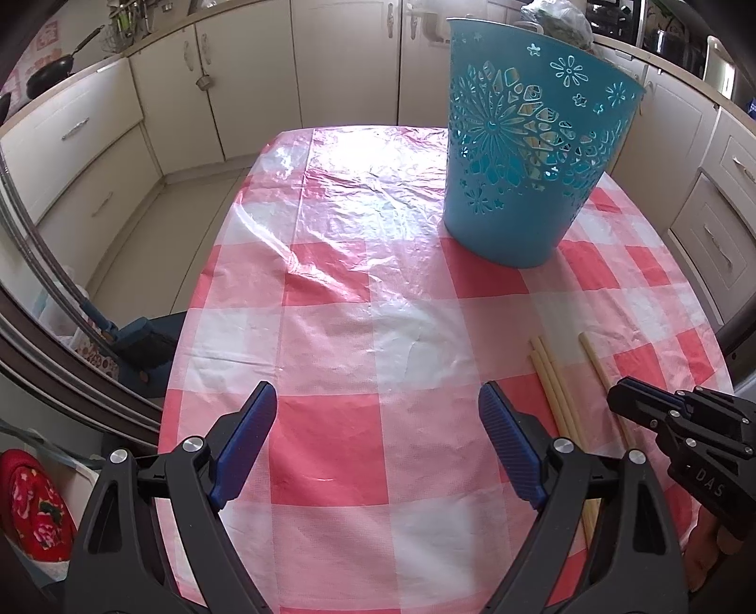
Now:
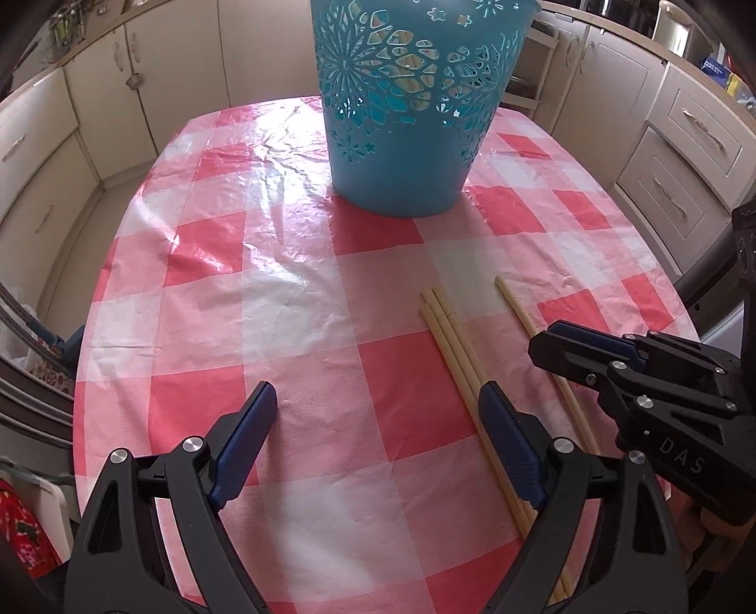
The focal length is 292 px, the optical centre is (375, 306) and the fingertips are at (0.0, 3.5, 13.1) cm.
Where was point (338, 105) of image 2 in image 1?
[476, 160]
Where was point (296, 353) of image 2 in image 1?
[428, 386]
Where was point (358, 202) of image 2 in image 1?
[471, 247]
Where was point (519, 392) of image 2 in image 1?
[598, 429]
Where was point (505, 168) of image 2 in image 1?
[586, 222]
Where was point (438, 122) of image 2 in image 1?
[560, 191]
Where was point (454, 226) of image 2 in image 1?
[551, 279]
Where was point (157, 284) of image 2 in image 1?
[273, 302]
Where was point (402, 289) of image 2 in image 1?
[514, 336]
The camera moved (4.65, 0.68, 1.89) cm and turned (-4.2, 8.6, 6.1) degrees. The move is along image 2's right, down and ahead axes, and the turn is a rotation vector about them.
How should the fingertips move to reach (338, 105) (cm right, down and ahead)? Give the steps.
Same point in image 1: (476, 160)
Lens distortion: too large to triangulate
Depth ≈ 13.0 cm
Right of the camera ≈ -2.0 cm
Down from the camera ≈ -10.9 cm
Offset = (right, down, depth) − fingertips = (-2.0, -10.9, 13.0) − (0.0, 3.5, 13.1) = (-2.0, -14.4, -0.1) cm
Would the fingertips close on that exact spot? no
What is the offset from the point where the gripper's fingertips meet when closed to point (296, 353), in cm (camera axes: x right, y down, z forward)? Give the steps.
Same point in image 1: (428, 386)
Lens distortion: small
Corrected for the turn = (428, 386) rotated by (4.2, -8.6, -6.1) degrees = (390, 359)
Disparity in x = 390 − 296 = 94 px
Pixels from centre = 390 − 375 = 15 px
Depth = (focal length × move right − pixels from centre × move ahead) / disparity = (292 × 4.65 − 15 × 1.89) / 94 = (1357.8 − 28.35) / 94 = 1329.45 / 94 = 14.1 cm
Right of the camera ≈ -4.0 cm
Down from the camera ≈ 2.3 cm
Offset = (right, down, depth) − fingertips = (-4.0, 2.3, 14.1) − (0.0, 3.5, 13.1) = (-4.0, -1.2, 1.0) cm
Would the fingertips close on that exact spot? maybe
